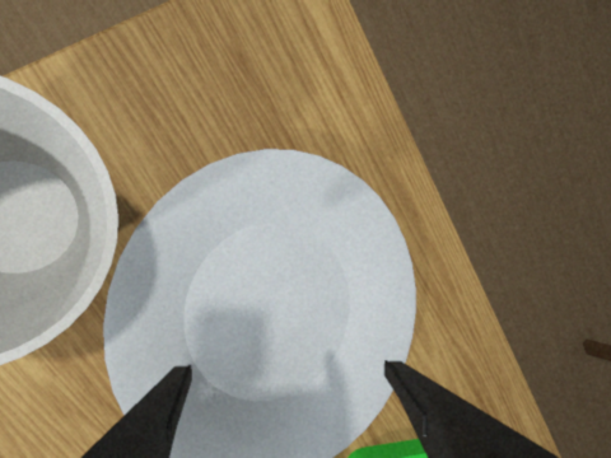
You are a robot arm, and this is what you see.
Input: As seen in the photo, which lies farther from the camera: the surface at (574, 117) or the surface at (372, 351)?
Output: the surface at (574, 117)
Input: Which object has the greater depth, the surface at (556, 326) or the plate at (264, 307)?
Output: the surface at (556, 326)
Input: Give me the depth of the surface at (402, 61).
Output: 118.8 centimetres
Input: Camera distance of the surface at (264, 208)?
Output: 22.9 centimetres
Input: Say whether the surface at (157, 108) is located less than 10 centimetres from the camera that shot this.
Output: no
